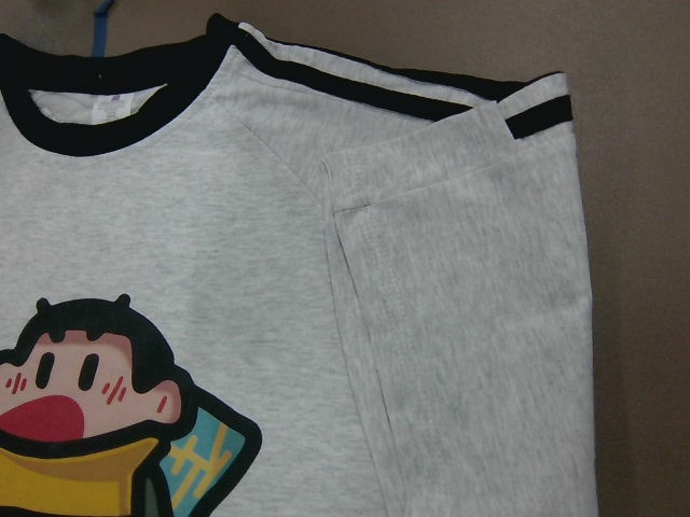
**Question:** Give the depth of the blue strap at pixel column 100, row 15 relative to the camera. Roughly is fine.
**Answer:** About 34 centimetres

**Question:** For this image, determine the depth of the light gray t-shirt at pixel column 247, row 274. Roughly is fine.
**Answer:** About 27 centimetres

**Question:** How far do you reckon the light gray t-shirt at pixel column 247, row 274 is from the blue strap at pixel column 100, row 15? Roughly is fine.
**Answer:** About 22 centimetres

